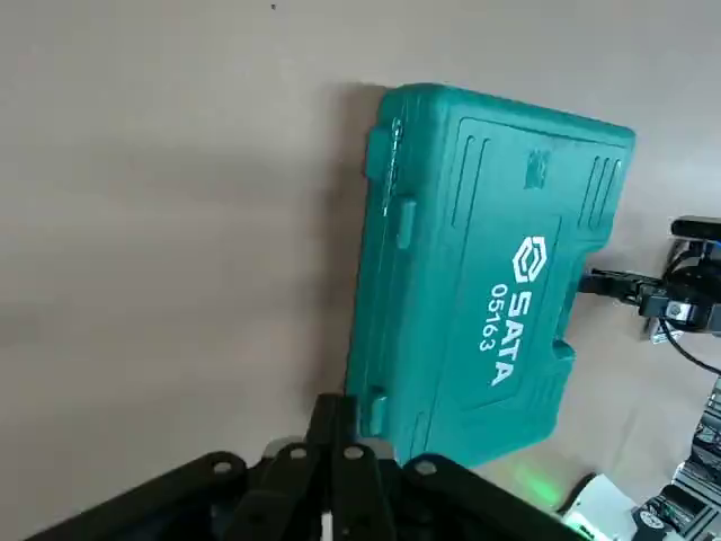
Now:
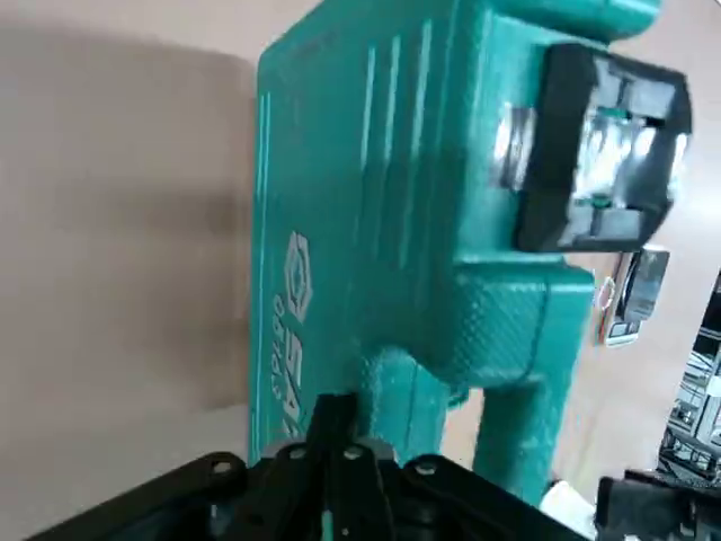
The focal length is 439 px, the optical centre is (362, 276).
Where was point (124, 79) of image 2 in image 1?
[215, 102]
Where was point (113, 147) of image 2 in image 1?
[203, 171]
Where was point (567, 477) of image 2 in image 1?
[603, 470]
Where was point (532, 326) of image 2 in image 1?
out of view
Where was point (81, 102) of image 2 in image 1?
[176, 128]
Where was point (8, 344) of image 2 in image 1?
[106, 367]
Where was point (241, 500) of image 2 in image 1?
on the gripper
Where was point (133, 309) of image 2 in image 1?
[217, 329]
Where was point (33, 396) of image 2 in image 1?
[127, 415]
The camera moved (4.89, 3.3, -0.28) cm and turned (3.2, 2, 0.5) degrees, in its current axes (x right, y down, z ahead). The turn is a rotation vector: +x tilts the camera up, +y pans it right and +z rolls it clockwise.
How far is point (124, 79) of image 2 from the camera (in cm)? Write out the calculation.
Match in image 1: (215, 102)
Lens distortion: small
Corrected for the turn = (215, 102) rotated by (-3.2, -2, -0.5) degrees = (200, 129)
Disparity in x = 200 - 124 = 76 px
Pixels from centre = 200 - 362 = -162 px
Depth = (focal length * move right - pixels from centre * move ahead) / disparity = (439 * 4.89 - (-162) * (-0.28)) / 76 = (2146.71 - 45.36) / 76 = 2101.35 / 76 = 27.6 cm
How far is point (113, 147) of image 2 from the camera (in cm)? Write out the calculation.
Match in image 1: (203, 171)
Lens distortion: small
Corrected for the turn = (203, 171) rotated by (-3.2, -2, -0.5) degrees = (187, 197)
Disparity in x = 187 - 113 = 74 px
Pixels from centre = 187 - 362 = -175 px
Depth = (focal length * move right - pixels from centre * move ahead) / disparity = (439 * 4.89 - (-175) * (-0.28)) / 74 = (2146.71 - 49) / 74 = 2097.71 / 74 = 28.3 cm
